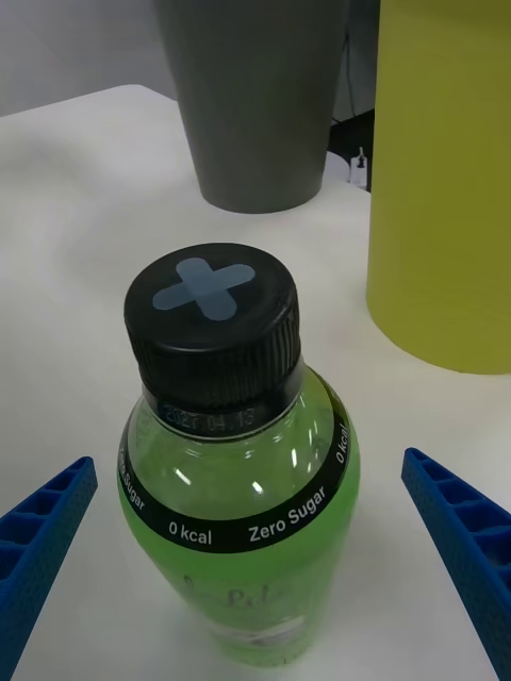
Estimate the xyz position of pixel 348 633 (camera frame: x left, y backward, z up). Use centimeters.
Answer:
(-4.9, -20.7, -14.5)

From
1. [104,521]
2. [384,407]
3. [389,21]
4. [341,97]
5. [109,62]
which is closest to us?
[389,21]

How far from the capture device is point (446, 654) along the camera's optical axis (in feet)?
0.650

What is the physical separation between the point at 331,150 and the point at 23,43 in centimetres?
153.2

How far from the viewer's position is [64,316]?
1.273 feet

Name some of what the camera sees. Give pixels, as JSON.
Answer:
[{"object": "bottle", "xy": [240, 469]}]

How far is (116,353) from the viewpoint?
350 millimetres

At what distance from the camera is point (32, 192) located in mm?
573

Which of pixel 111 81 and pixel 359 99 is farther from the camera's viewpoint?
pixel 359 99

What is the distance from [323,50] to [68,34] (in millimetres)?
1560

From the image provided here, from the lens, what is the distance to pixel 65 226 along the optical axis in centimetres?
50.3

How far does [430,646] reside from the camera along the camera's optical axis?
0.201m

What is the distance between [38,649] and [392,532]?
0.639 ft

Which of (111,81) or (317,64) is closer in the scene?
(317,64)

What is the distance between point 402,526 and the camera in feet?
0.790

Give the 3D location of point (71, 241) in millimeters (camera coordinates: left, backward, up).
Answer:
(206, -479, 119)

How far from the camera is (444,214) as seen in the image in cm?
23.6

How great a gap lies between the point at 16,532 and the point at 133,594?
137 mm
